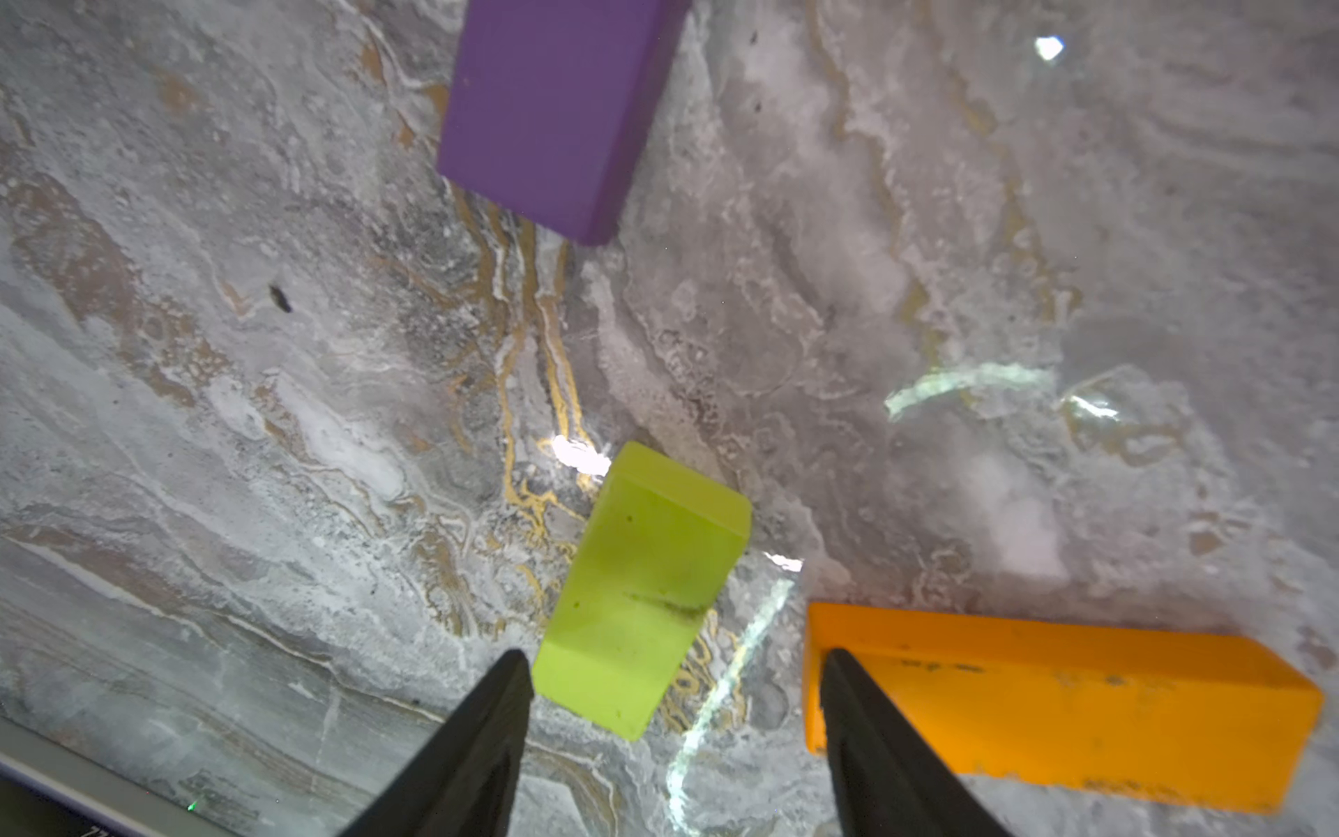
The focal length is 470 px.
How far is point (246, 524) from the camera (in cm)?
13.2
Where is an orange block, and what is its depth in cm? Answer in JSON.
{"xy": [1049, 711], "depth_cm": 9.1}
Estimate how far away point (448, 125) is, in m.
0.077
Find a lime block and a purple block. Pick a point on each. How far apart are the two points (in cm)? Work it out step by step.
Lime block: at (646, 588), depth ≈ 9.7 cm
Purple block: at (549, 108), depth ≈ 7.3 cm
Gap in the image plane ≈ 7.9 cm
Depth gap = 9.7 - 7.3 = 2.4 cm
Straight-line distance = sqrt(gap in the image plane^2 + depth gap^2) = sqrt(7.9^2 + 2.4^2) = 8.3 cm
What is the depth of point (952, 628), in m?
0.099
